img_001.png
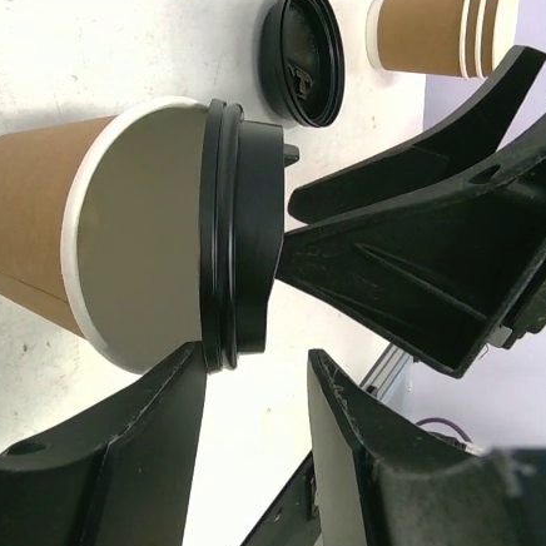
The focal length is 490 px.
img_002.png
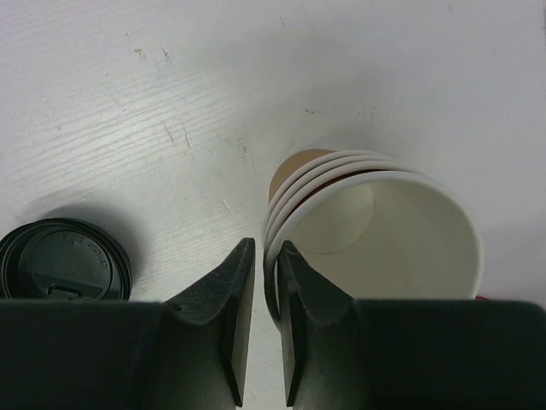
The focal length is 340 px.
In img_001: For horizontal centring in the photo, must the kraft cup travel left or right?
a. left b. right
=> b. right
